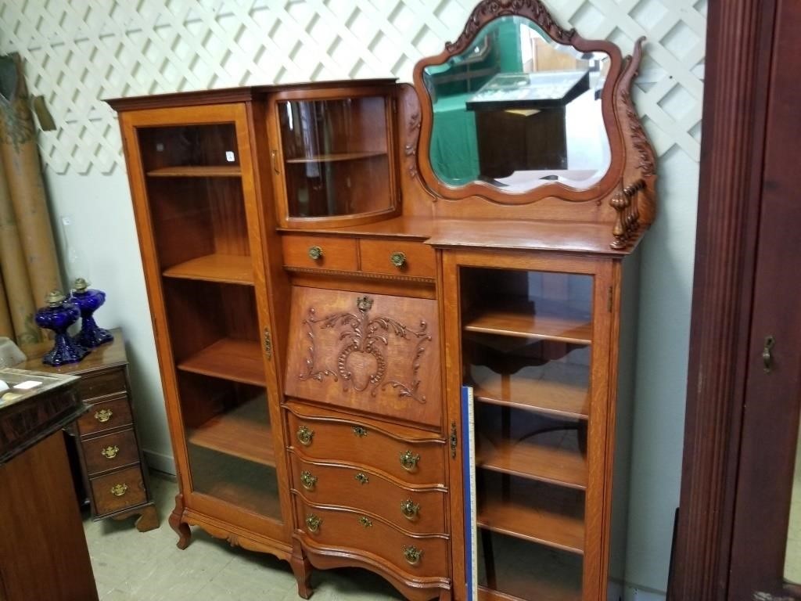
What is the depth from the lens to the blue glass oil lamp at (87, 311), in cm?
233.6
